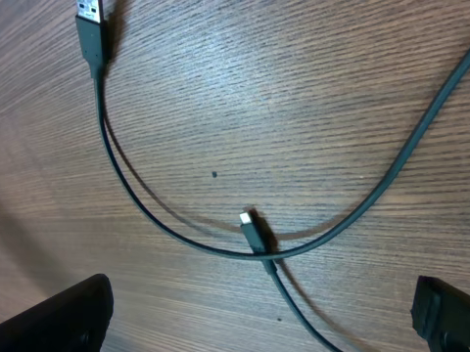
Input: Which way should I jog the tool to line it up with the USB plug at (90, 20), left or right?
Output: Left
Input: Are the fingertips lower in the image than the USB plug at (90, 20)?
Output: Yes
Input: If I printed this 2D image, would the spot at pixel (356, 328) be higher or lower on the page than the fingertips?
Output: Lower
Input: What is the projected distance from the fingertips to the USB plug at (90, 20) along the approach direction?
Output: Around 4.4 in
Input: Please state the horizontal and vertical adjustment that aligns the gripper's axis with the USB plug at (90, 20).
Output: Left by 3.7 in, up by 3.0 in
